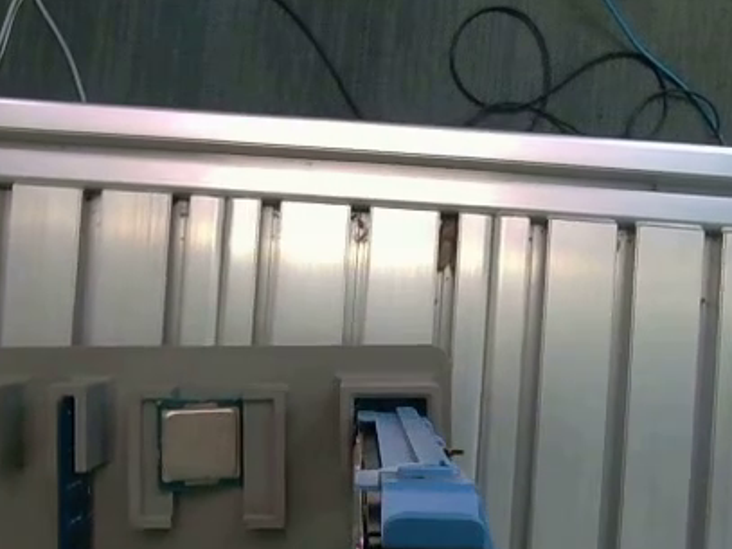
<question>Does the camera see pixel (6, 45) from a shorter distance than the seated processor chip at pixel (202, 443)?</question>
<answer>Nope</answer>
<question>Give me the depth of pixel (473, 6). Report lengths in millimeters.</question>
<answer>The camera is 1196 millimeters from pixel (473, 6).</answer>
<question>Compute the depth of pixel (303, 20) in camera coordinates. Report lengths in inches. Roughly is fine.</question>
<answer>The depth is 47 inches.</answer>
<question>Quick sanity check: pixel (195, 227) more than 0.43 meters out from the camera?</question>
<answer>Nope</answer>
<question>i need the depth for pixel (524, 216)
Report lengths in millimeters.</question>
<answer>It's roughly 322 millimeters from the lens.</answer>
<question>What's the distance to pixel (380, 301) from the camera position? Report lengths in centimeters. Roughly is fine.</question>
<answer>Roughly 32 centimeters.</answer>
